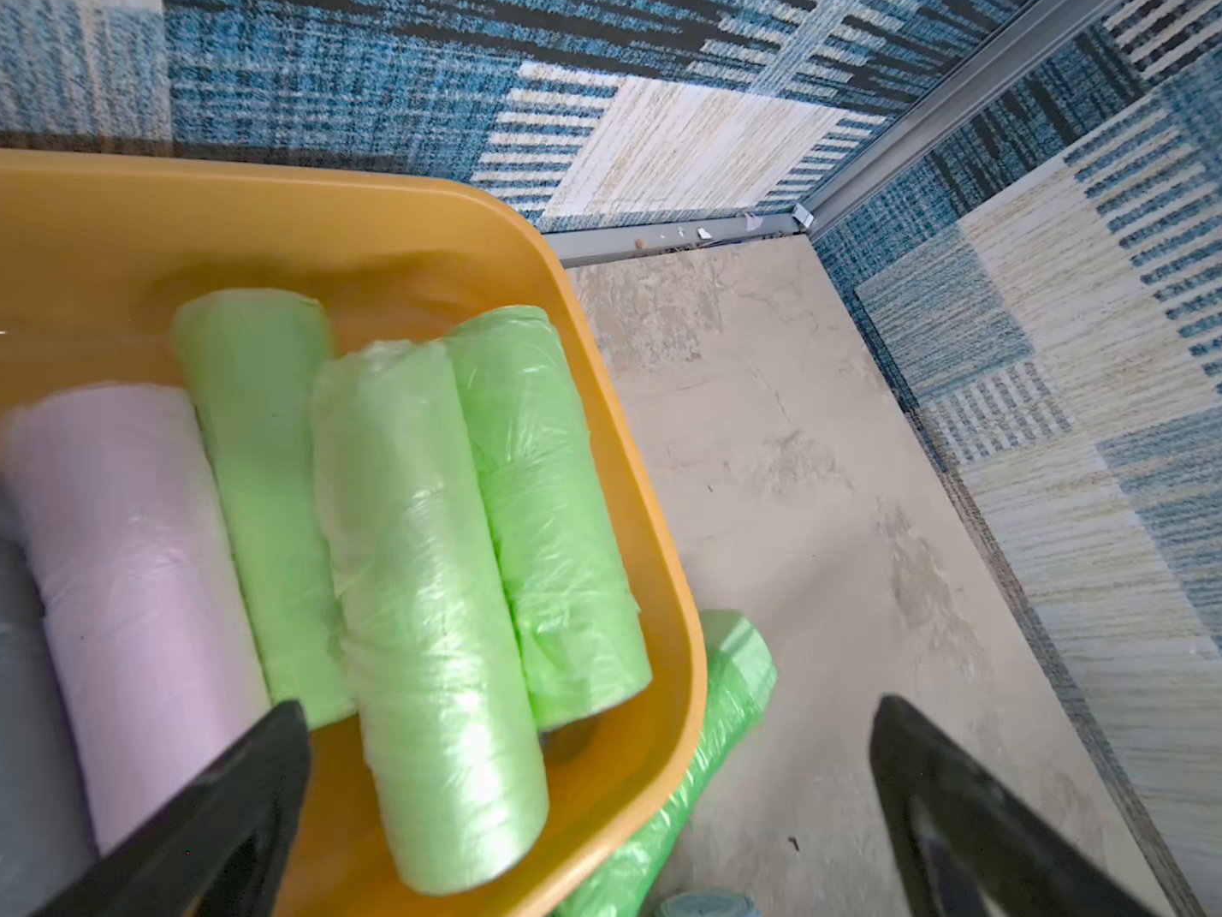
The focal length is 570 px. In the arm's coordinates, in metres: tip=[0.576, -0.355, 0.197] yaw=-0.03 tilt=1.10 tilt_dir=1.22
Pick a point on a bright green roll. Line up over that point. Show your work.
Bright green roll: at (453, 750)
Where the gripper would land: (436, 737)
Offset right in the picture ≈ 0.005 m
Offset up in the picture ≈ -0.003 m
Picture right, in the arm's axes = (cos(yaw), sin(yaw)) = (cos(-0.03), sin(-0.03)) = (1.000, -0.030)
Picture up, in the arm's axes = (-sin(yaw), cos(yaw)) = (0.030, 1.000)
Move = offset right × picture right + offset up × picture up = 0.005 × (1.000, -0.030) + (-0.003) × (0.030, 1.000) = (0.005, -0.003) m
New position = tip + move = (0.576, -0.355) + (0.005, -0.003) = (0.581, -0.358) m
Distance to move = √(0.005² + (-0.003)²) = 0.006 m
Lined up before moving (within 0.02 m)? 0.006 < 0.02, so yes
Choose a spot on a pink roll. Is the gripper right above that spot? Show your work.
Pink roll: at (99, 486)
Where the gripper would land: (436, 737)
Offset right in the picture ≈ -0.095 m
Offset up in the picture ≈ 0.055 m
Picture right, in the arm's axes = (cos(yaw), sin(yaw)) = (cos(-0.03), sin(-0.03)) = (1.000, -0.030)
Picture up, in the arm's axes = (-sin(yaw), cos(yaw)) = (0.030, 1.000)
Move = offset right × picture right + offset up × picture up = -0.095 × (1.000, -0.030) + 0.055 × (0.030, 1.000) = (-0.093, 0.058) m
New position = tip + move = (0.576, -0.355) + (-0.093, 0.058) = (0.483, -0.297) m
Distance to move = √((-0.093)² + 0.058²) = 0.110 m
Lined up (within 0.02 m)? 0.110 ≥ 0.02, so no
